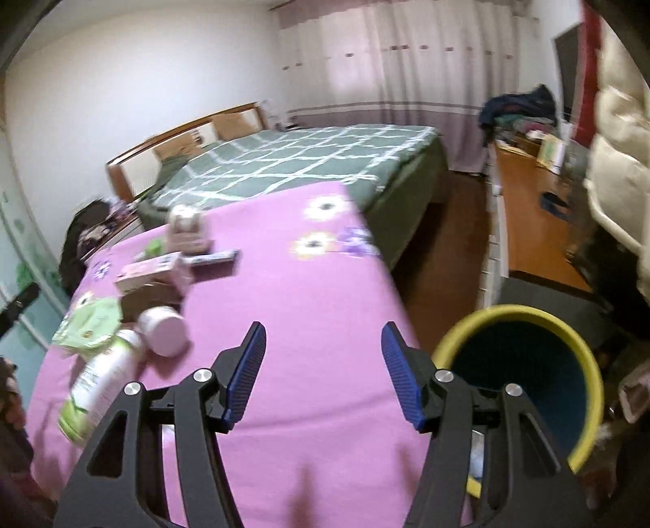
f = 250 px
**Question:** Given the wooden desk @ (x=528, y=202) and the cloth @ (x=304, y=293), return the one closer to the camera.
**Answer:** The cloth.

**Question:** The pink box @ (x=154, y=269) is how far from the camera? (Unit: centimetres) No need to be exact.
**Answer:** The pink box @ (x=154, y=269) sits about 27 centimetres away.

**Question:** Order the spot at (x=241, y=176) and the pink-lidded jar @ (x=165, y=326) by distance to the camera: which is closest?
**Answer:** The pink-lidded jar @ (x=165, y=326) is closest.

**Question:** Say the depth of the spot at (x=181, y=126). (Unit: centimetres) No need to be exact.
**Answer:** About 193 centimetres from the camera.

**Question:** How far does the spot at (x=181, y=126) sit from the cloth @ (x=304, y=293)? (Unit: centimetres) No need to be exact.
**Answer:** approx 261 centimetres

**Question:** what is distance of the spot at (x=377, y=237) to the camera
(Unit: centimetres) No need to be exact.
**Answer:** I'd estimate 90 centimetres.

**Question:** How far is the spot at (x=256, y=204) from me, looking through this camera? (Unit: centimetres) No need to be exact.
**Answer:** Roughly 44 centimetres.

